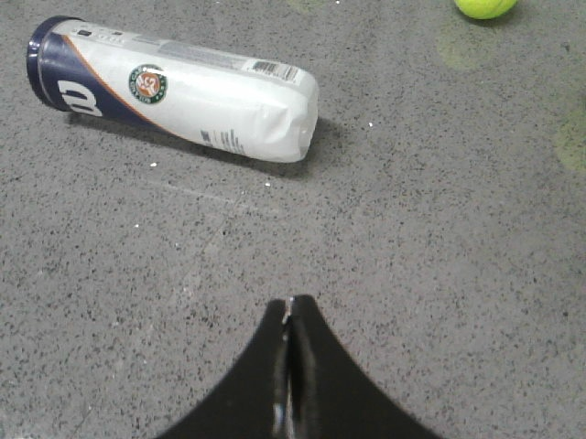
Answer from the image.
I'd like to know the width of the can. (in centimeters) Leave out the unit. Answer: 6.5
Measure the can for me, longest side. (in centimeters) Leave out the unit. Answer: 22.0
